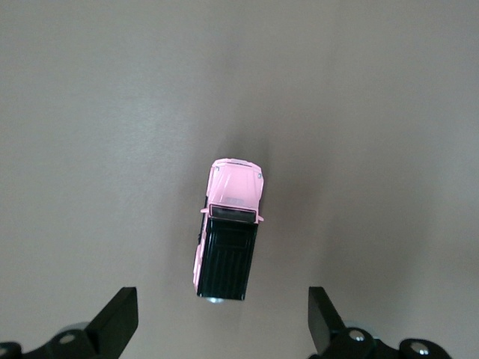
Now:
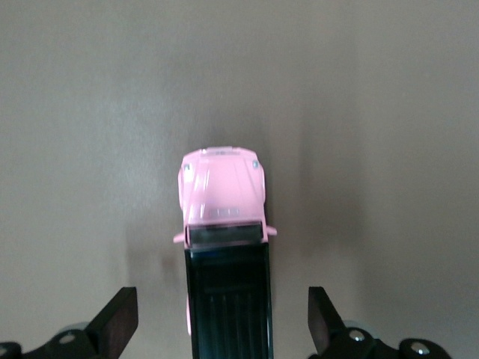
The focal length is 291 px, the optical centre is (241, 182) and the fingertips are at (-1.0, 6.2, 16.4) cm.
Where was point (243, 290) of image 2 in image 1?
[237, 249]
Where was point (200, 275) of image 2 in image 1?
[214, 235]
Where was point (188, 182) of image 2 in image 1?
[216, 178]
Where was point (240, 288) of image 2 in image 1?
[236, 247]
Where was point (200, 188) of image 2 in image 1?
[223, 184]
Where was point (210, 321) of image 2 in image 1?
[214, 263]
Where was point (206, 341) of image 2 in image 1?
[208, 274]
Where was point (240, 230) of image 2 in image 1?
[242, 214]
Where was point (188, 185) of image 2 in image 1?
[215, 179]
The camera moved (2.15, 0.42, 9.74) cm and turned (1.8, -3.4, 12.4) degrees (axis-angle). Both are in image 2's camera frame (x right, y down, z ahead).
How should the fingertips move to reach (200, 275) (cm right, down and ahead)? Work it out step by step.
Match in image 1: (214, 235)
Lens distortion: small
Corrected for the turn = (214, 235) rotated by (-1.8, 3.4, -12.4) degrees = (244, 247)
Disparity in x = 244 − 200 = 44 px
Pixels from centre = 244 − 241 = 3 px
Depth = (focal length × move right − pixels from centre × move ahead) ÷ disparity = (291 × 2.15 − 3 × 9.74) ÷ 44 = (625.65 − 29.22) ÷ 44 = 596.43 ÷ 44 = 13.6 cm
Right of the camera = (x − centre x) × depth ÷ focal length = (200 − 241) × 13.6 ÷ 291 = -1.9 cm
Down from the camera = (y − centre y) × depth ÷ focal length = (275 − 182) × 13.6 ÷ 291 = 4.3 cm
Offset = (right, down, depth) − fingertips = (-1.9, 4.3, 13.6) − (-1.0, 6.2, 16.4) = (-0.9, -1.9, -2.8) cm
Between the fingers? no
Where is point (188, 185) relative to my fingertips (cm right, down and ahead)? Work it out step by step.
Match in image 1: (215, 179)
Lens distortion: small
Corrected for the turn = (215, 179) rotated by (-1.8, 3.4, -12.4) degrees = (233, 192)
Disparity in x = 233 − 188 = 45 px
Pixels from centre = 233 − 241 = -8 px
Depth = (focal length × move right − pixels from centre × move ahead) ÷ disparity = (291 × 2.15 − (-8) × 9.74) ÷ 45 = (625.65 − (-77.92)) ÷ 45 = 703.57 ÷ 45 = 15.6 cm
Right of the camera = (x − centre x) × depth ÷ focal length = (188 − 241) × 15.6 ÷ 291 = -2.8 cm
Down from the camera = (y − centre y) × depth ÷ focal length = (185 − 182) × 15.6 ÷ 291 = 0.2 cm
Offset = (right, down, depth) − fingertips = (-2.8, 0.2, 15.6) − (-1.0, 6.2, 16.4) = (-1.8, -6.0, -0.8) cm
Between the fingers? no
